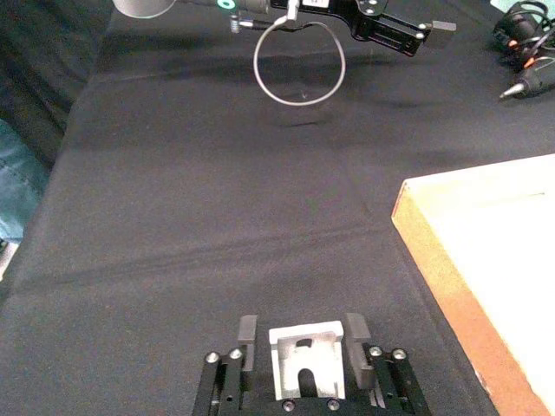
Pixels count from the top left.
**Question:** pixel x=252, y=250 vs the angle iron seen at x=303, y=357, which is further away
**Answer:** pixel x=252, y=250

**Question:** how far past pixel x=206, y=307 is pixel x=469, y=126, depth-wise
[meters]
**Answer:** 0.123

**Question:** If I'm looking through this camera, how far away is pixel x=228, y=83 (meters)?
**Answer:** 0.382

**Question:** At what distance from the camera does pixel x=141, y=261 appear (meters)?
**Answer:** 0.234

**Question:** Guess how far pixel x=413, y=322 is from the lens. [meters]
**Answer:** 0.206

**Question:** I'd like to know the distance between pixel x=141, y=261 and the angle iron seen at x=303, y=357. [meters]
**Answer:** 0.127

